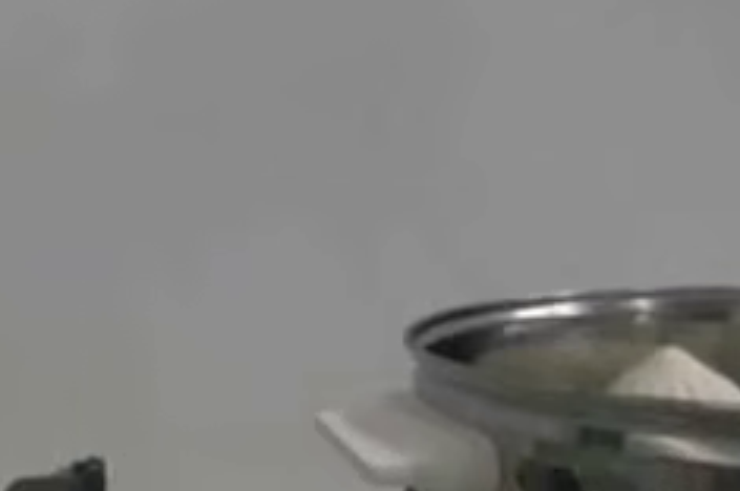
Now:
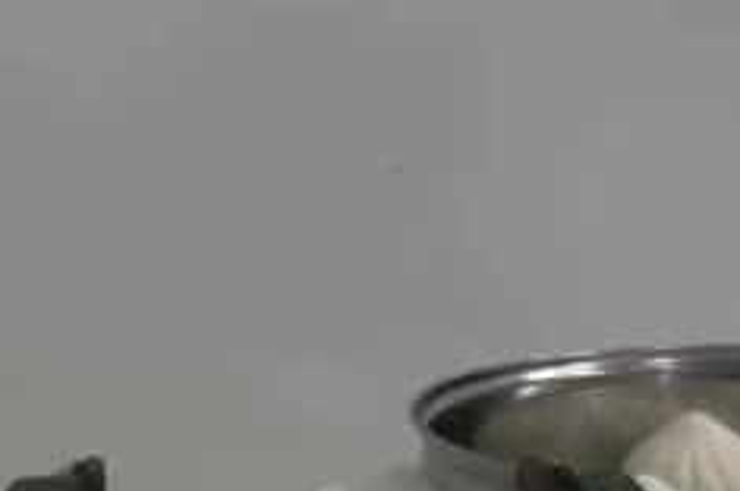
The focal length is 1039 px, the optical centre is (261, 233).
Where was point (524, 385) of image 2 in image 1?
[510, 323]
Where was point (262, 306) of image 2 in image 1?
[246, 254]
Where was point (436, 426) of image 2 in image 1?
[430, 348]
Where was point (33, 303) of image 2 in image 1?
[19, 249]
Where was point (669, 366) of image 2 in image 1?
[646, 307]
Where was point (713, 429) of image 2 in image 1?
[688, 364]
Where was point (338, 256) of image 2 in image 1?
[320, 206]
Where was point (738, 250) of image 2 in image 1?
[706, 204]
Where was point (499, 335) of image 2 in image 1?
[475, 284]
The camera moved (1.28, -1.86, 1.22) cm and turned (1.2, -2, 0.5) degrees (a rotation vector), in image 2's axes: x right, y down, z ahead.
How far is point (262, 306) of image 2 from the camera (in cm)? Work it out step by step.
Match in image 1: (246, 254)
Lens distortion: small
Without the rotation = (246, 254) rotated by (-1.2, 2, -0.5) degrees = (283, 276)
Shift in y = 276 - 306 = -30 px
Pixels from centre = 276 - 233 = 43 px
Depth = (focal length * move down - pixels from centre * move ahead) / shift = (1039 * (-1.86) - 43 * 1.22) / (-30) = (-1932.54 - 52.46) / (-30) = -1985 / (-30) = 66.2 cm
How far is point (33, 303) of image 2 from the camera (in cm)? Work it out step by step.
Match in image 1: (19, 249)
Lens distortion: small
Without the rotation = (19, 249) rotated by (-1.2, 2, -0.5) degrees = (57, 273)
Shift in y = 273 - 303 = -30 px
Pixels from centre = 273 - 233 = 40 px
Depth = (focal length * move down - pixels from centre * move ahead) / shift = (1039 * (-1.86) - 40 * 1.22) / (-30) = (-1932.54 - 48.8) / (-30) = -1981.34 / (-30) = 66.0 cm
